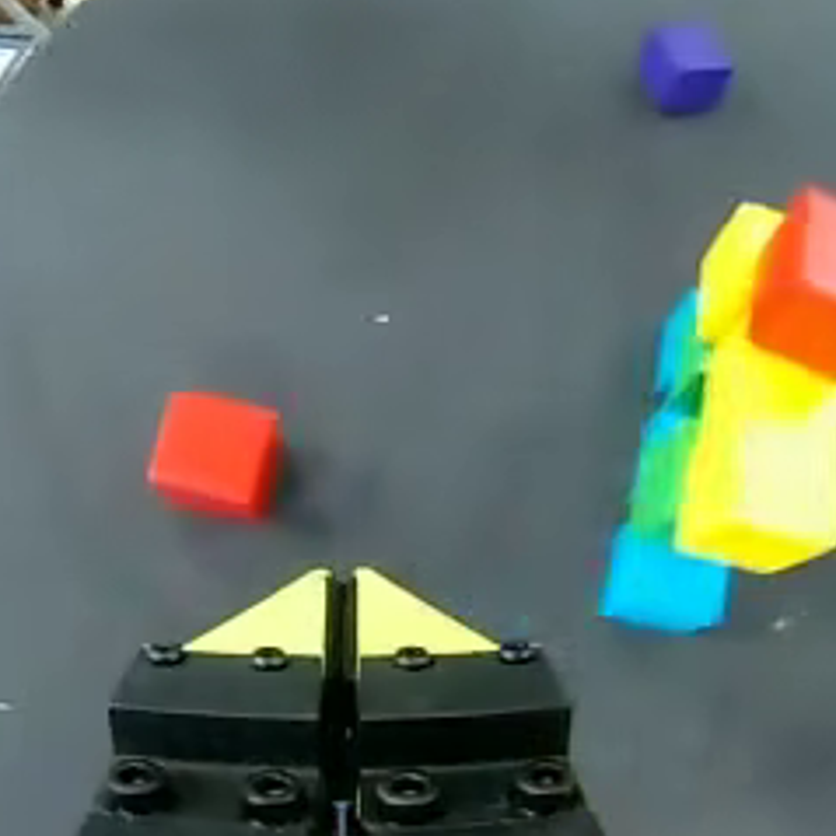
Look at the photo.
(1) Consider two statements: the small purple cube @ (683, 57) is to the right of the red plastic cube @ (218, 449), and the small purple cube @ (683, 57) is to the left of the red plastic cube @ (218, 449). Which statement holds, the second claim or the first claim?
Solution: The first claim.
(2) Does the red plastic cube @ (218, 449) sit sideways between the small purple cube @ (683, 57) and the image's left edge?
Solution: Yes.
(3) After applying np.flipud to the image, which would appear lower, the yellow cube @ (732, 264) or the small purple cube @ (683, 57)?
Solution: The small purple cube.
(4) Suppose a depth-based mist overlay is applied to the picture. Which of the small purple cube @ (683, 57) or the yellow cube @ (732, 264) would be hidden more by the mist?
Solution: The small purple cube.
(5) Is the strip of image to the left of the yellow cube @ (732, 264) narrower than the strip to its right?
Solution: No.
